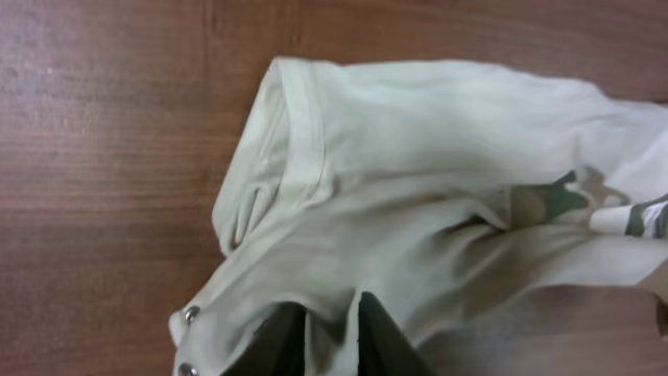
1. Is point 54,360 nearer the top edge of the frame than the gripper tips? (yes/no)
no
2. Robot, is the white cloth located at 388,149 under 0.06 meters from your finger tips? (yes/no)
no
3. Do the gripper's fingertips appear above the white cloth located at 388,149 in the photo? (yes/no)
no
